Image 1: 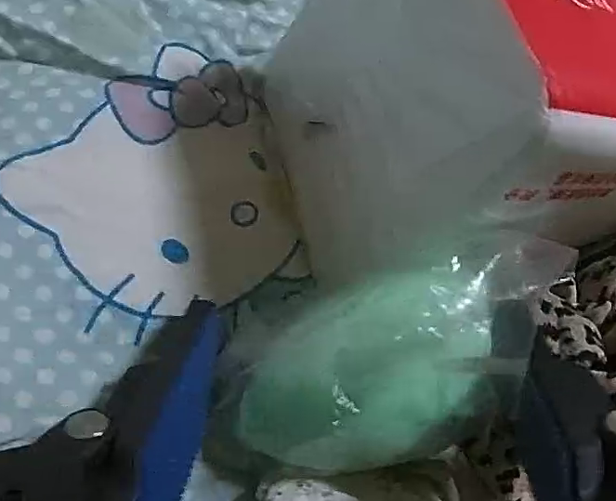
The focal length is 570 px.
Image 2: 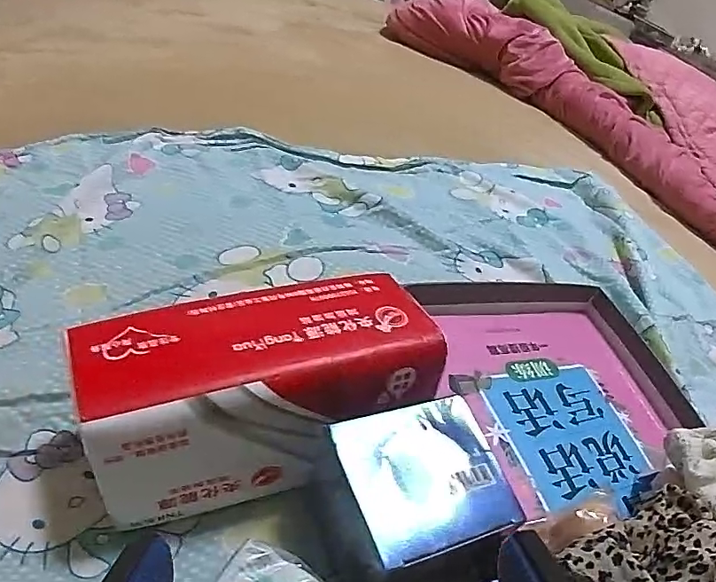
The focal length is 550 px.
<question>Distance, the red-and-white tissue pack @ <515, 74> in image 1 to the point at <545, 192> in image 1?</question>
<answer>Close to 3 cm.</answer>
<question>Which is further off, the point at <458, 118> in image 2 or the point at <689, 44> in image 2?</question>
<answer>Looks like the point at <689, 44> in image 2.</answer>
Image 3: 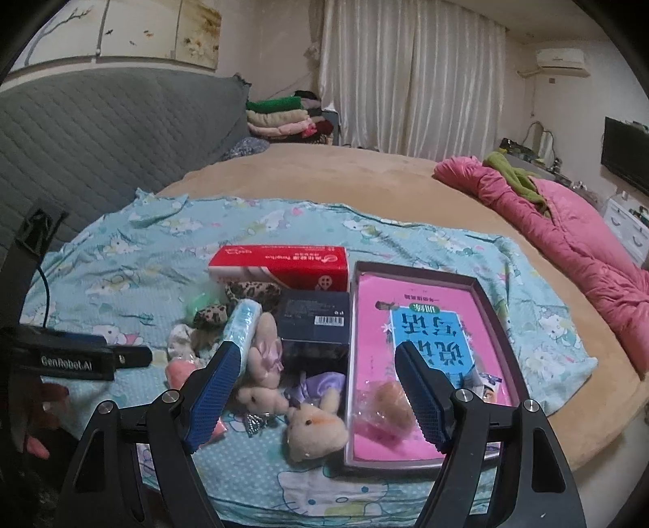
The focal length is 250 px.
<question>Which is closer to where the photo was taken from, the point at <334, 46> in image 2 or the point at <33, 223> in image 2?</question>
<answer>That's the point at <33, 223> in image 2.</answer>
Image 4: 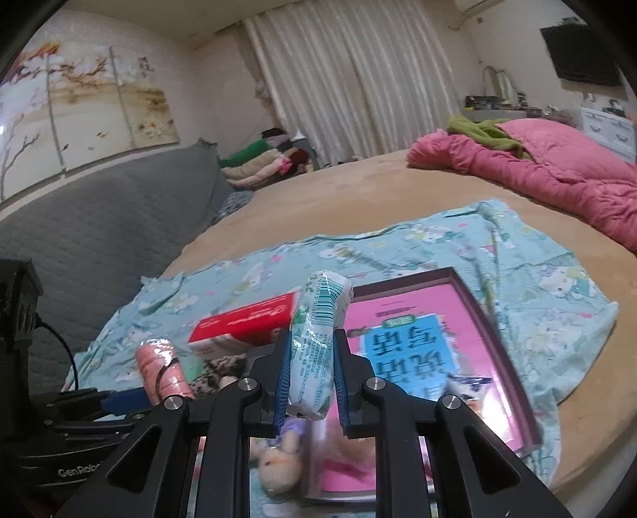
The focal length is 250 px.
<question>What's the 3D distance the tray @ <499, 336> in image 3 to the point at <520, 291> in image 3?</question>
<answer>Best guess: 18 cm.</answer>
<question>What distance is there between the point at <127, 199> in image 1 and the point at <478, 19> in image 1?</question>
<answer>About 9 cm apart.</answer>
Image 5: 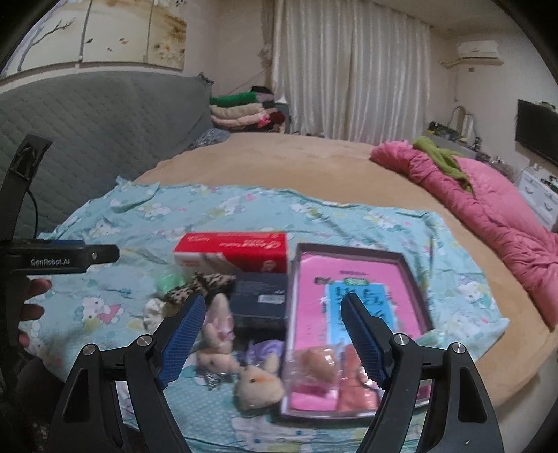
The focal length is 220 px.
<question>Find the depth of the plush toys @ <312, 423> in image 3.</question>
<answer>Around 18 cm.</answer>
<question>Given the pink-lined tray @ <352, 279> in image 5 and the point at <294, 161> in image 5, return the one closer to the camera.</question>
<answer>The pink-lined tray @ <352, 279> in image 5 is the nearer one.</answer>
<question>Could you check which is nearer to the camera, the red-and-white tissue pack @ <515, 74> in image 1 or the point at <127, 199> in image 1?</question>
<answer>The red-and-white tissue pack @ <515, 74> in image 1, I think.</answer>
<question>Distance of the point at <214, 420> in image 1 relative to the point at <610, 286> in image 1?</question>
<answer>Straight line: 10 cm.</answer>
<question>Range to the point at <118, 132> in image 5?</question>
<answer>I'd say 68 cm.</answer>
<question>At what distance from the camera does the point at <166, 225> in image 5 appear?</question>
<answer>The camera is 51 cm from the point at <166, 225> in image 5.</answer>
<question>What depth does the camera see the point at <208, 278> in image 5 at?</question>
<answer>Around 26 cm.</answer>
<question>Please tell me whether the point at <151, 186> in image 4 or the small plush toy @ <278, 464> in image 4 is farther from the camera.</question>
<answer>The point at <151, 186> in image 4 sits farther back.</answer>
